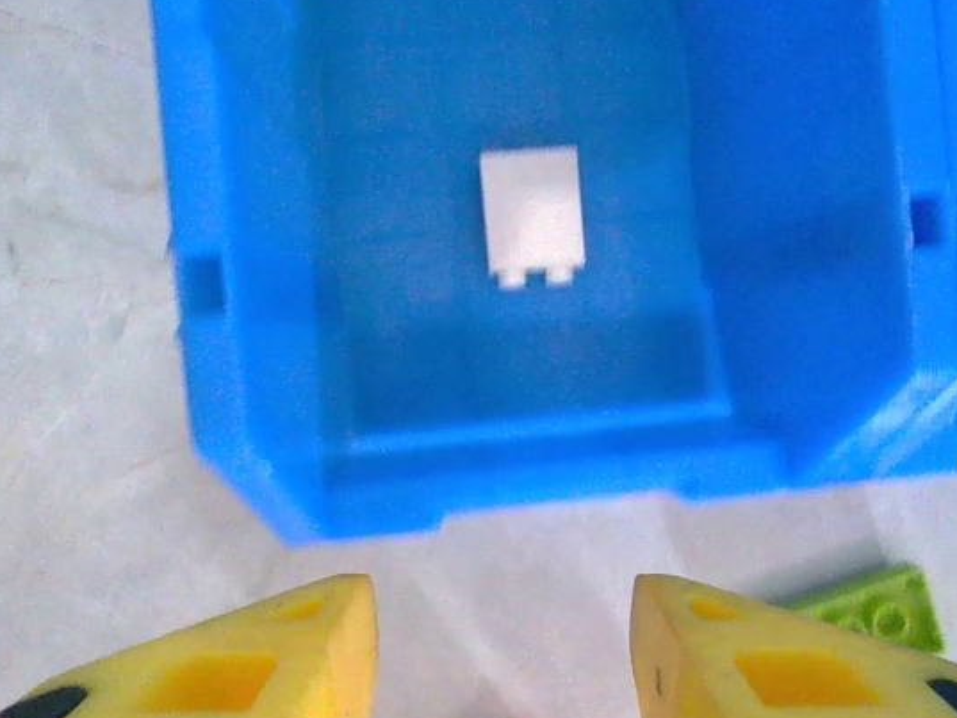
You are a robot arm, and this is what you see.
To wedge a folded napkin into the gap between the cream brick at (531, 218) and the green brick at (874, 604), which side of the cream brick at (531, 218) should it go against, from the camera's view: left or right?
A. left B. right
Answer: B
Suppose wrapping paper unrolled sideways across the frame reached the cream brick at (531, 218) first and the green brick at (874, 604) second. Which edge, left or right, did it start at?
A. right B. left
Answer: B
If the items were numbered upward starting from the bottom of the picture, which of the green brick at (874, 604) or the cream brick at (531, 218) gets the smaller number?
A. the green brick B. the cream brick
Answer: A
